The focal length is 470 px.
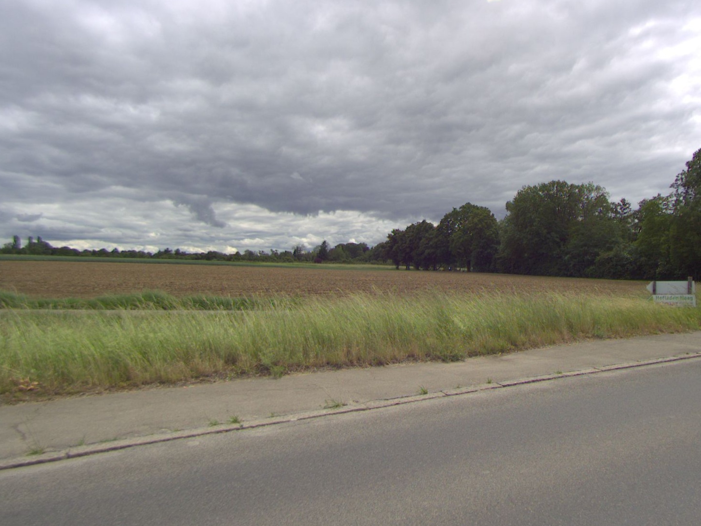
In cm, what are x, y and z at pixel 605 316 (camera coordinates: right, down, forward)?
(575, 116, 1022)

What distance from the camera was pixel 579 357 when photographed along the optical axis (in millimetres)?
7397

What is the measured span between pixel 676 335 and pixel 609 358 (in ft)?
12.4

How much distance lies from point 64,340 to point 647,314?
459 inches

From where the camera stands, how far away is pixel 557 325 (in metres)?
9.38

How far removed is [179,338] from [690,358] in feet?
26.2

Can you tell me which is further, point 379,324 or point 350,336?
point 379,324

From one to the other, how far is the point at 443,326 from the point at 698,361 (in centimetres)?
414

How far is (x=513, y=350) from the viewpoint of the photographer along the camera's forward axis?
8115 millimetres

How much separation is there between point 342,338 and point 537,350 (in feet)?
11.3

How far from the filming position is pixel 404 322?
8461mm

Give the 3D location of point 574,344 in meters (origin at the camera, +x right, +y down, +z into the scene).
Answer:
(4.21, 1.48, 8.58)

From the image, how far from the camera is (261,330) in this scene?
716 cm

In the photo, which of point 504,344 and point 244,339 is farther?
point 504,344

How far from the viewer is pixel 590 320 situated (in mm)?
10030

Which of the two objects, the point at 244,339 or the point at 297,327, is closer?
the point at 244,339

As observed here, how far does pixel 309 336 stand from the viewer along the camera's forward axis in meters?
7.41

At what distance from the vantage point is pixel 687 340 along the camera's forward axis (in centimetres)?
912

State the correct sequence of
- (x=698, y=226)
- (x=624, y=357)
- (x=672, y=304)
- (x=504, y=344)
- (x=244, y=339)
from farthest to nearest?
(x=698, y=226)
(x=672, y=304)
(x=504, y=344)
(x=624, y=357)
(x=244, y=339)

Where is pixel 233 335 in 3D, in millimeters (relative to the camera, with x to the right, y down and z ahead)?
(-1634, 987, 6889)

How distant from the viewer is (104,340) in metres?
6.48

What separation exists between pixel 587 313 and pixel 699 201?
84609mm

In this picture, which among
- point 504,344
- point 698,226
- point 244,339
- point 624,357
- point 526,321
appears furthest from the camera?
point 698,226
